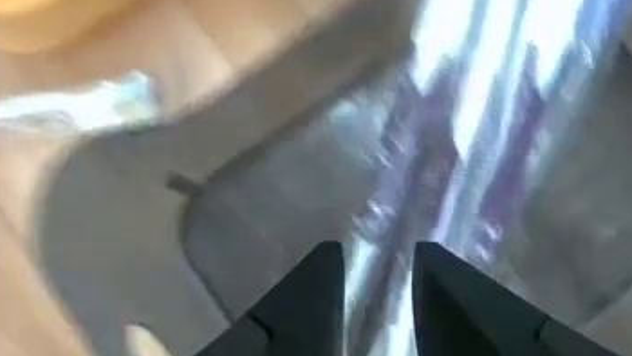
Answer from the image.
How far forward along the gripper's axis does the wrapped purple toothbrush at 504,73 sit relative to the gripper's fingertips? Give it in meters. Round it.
0.06

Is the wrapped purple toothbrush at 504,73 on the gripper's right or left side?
right

